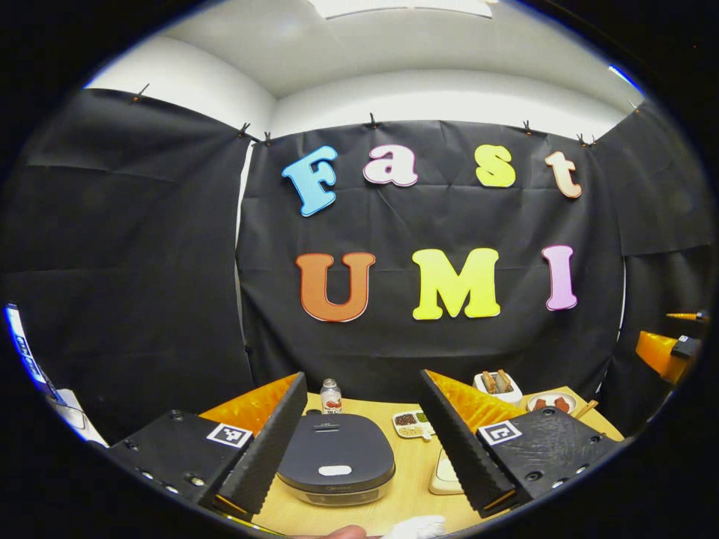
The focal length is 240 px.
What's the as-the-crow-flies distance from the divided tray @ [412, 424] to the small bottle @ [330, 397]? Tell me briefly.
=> distance from the divided tray @ [412, 424] to the small bottle @ [330, 397] is roughly 24.9 centimeters
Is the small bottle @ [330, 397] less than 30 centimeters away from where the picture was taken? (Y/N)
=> N
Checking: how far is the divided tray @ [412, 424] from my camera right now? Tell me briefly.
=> Along the camera's viewing axis, the divided tray @ [412, 424] is 53.2 centimeters out.
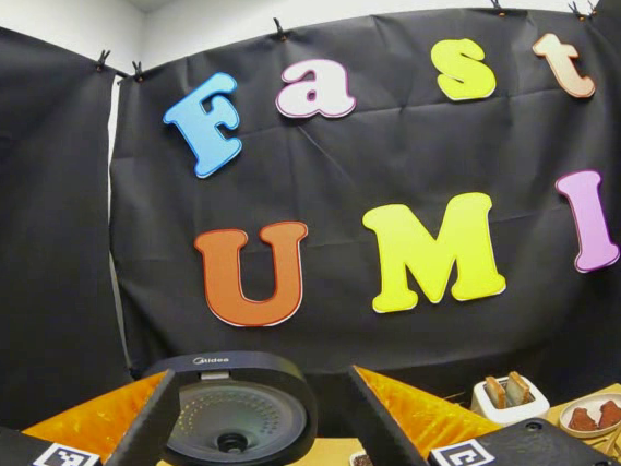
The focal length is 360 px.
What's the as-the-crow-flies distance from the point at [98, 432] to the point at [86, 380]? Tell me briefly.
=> distance from the point at [98, 432] to the point at [86, 380] is roughly 92.8 centimeters
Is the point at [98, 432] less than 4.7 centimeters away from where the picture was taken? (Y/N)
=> N
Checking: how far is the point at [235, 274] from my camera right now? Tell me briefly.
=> Along the camera's viewing axis, the point at [235, 274] is 88.3 centimeters out.
